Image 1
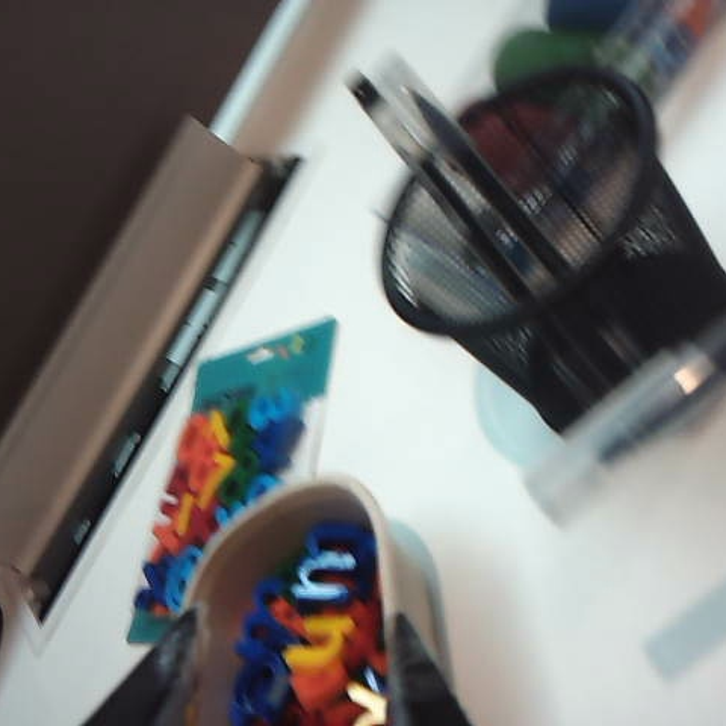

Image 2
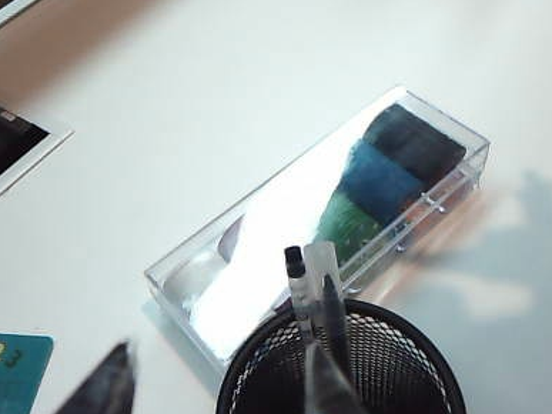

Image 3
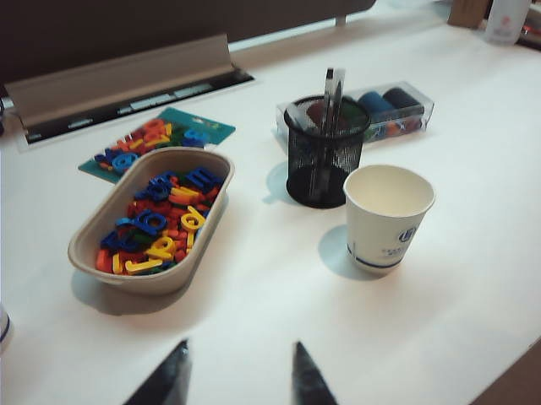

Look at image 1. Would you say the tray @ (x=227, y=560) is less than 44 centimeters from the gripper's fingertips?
yes
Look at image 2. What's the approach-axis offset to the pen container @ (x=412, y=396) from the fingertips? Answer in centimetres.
roughly 11.3 centimeters
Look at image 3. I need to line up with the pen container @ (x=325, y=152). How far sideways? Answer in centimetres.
right by 5.4 centimeters
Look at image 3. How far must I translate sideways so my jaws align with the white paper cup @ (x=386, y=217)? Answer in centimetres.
right by 9.3 centimeters
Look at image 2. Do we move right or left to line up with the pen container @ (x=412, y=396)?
right
